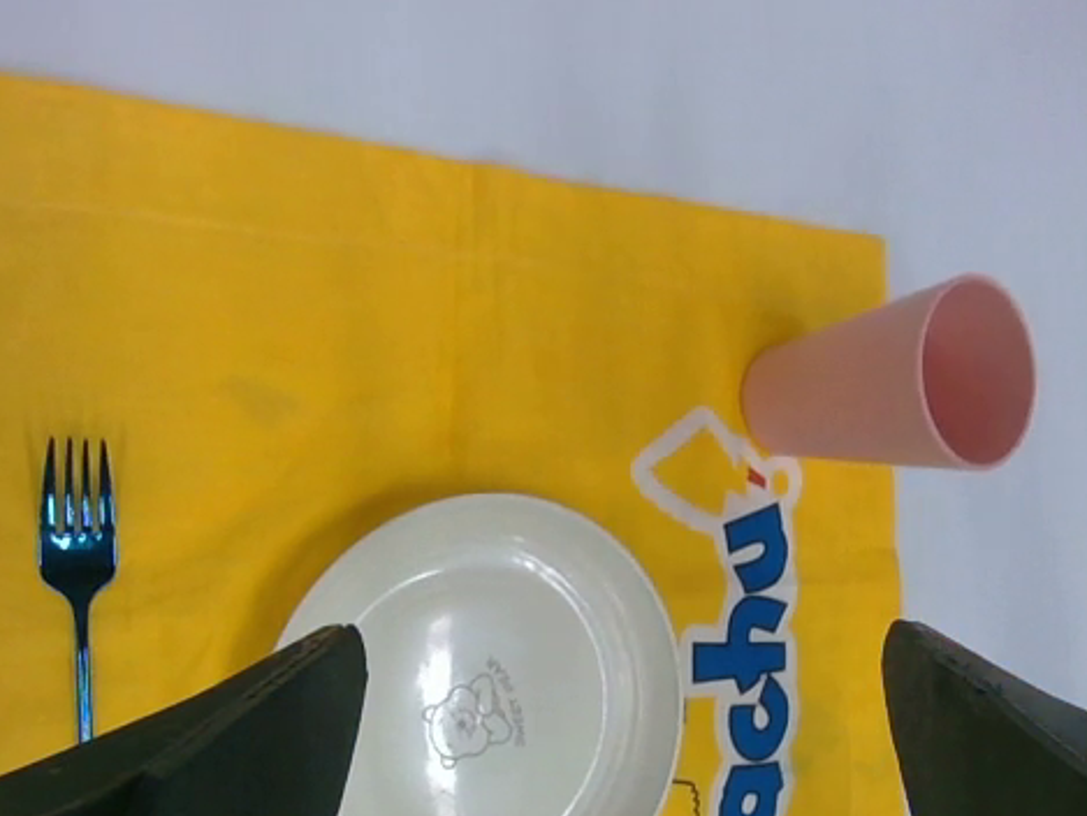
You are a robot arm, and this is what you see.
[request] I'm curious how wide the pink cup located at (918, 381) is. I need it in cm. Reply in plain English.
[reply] A grasp on the pink cup located at (918, 381) requires a jaw opening of about 7 centimeters.
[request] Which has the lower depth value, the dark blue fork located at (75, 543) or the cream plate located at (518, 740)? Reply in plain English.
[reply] Of the dark blue fork located at (75, 543) and the cream plate located at (518, 740), the shallower in depth is the dark blue fork.
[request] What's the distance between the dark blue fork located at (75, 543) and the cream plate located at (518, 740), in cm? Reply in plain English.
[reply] The vector from the dark blue fork located at (75, 543) to the cream plate located at (518, 740) has a length of 20 centimeters.
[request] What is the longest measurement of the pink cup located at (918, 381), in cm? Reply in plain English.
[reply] At full length, the pink cup located at (918, 381) measures close to 14 centimeters.
